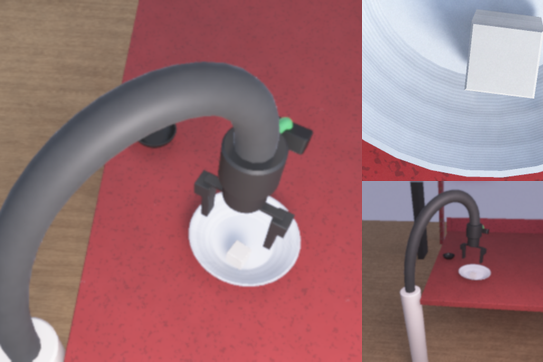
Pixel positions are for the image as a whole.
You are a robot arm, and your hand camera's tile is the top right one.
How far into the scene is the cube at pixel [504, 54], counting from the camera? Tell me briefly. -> 8.0in, roughly.
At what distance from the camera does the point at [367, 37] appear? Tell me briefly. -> About 9.2in from the camera.
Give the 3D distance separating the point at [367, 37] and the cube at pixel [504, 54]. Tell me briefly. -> Just about 2.5in.
